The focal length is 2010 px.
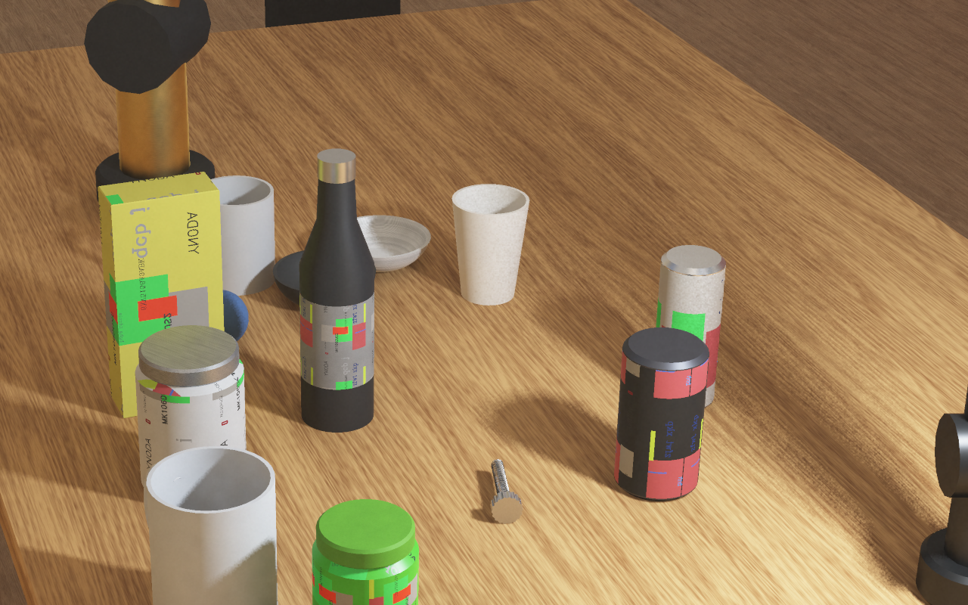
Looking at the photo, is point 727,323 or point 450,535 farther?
point 727,323

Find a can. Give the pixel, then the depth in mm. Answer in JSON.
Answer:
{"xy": [661, 414], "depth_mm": 1522}

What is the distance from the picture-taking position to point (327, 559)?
131.1cm

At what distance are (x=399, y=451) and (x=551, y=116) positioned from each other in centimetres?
76.0

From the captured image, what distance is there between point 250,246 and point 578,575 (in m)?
0.531

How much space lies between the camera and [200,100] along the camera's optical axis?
2299 millimetres

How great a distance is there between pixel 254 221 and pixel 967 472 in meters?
0.729

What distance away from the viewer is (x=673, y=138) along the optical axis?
7.340 ft

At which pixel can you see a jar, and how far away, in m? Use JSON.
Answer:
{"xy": [188, 392], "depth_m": 1.487}

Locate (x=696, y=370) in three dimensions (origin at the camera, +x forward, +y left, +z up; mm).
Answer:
(1513, -159, -51)

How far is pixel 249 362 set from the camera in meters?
1.744

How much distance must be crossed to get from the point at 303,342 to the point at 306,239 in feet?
1.199

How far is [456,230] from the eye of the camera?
1837mm

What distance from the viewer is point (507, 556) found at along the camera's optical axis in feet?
4.880

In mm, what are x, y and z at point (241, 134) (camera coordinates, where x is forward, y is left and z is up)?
(2211, 266, 184)

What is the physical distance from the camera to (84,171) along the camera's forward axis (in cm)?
210.8

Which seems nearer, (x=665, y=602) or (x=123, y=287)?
(x=665, y=602)

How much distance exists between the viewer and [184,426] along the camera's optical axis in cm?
149.8

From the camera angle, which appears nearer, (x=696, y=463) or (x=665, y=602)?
(x=665, y=602)
